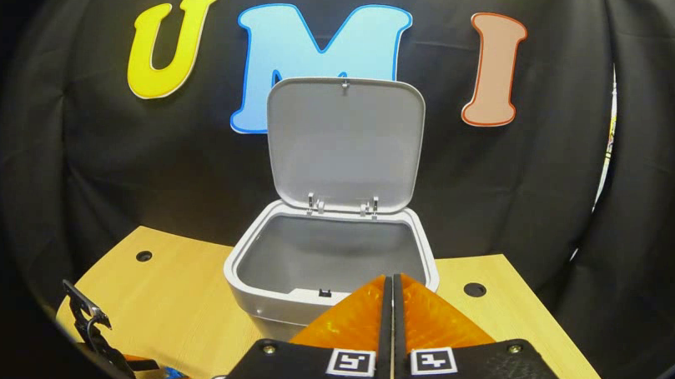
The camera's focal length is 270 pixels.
Operator: Tell me which of the open bin at (331, 265) and the surface at (319, 305) is more distant from the lens. Answer in JSON.
Robot: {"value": "open bin at (331, 265)"}
Operator: Tell me which of the surface at (229, 82) and the surface at (385, 95) is more distant from the lens. Answer in JSON.
Robot: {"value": "surface at (229, 82)"}
Operator: Tell me which of the surface at (360, 86) and the surface at (370, 205) is more distant from the lens. Answer in JSON.
Robot: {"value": "surface at (370, 205)"}
Operator: Please determine how far apart the surface at (253, 14) and the open bin at (331, 265) are. In centimeters, please. Answer in JSON.
Robot: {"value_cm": 54}
Operator: Estimate the real-world distance between the surface at (229, 82) and the surface at (377, 53). In centimeters, please. Answer in JSON.
Robot: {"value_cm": 30}
